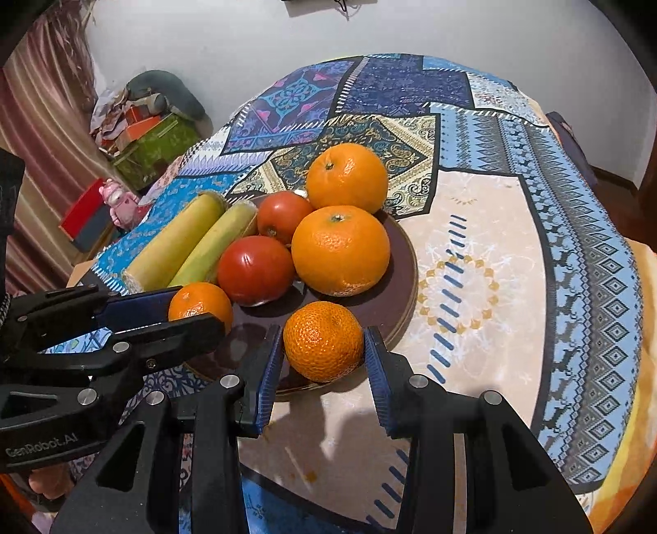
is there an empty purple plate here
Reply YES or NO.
NO.
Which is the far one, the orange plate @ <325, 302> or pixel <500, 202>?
This image doesn't seem to have an orange plate in it.
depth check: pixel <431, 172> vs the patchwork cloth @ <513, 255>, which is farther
Pixel <431, 172>.
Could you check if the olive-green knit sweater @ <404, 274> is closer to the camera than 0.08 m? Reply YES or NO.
I don't see any olive-green knit sweater in this image.
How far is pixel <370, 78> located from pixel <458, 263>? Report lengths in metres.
0.386 m.
